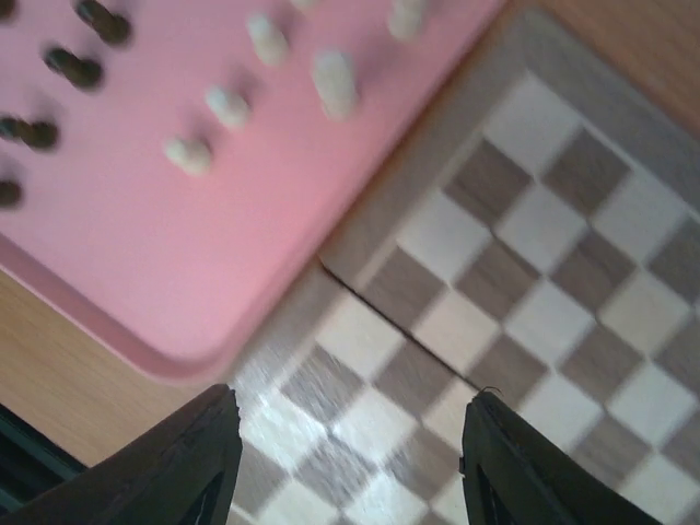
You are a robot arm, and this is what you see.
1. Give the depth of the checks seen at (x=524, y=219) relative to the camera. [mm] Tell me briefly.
Close to 189mm.
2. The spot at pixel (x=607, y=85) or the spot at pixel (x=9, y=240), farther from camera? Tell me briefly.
The spot at pixel (x=9, y=240) is more distant.
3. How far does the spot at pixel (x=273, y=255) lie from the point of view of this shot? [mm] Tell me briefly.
I'd estimate 216mm.
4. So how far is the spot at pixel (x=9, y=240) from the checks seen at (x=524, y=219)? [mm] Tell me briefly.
Roughly 256mm.
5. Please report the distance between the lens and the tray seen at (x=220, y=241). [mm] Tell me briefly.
About 217mm from the camera.
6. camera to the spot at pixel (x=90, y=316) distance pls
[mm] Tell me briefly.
Somewhere near 217mm.
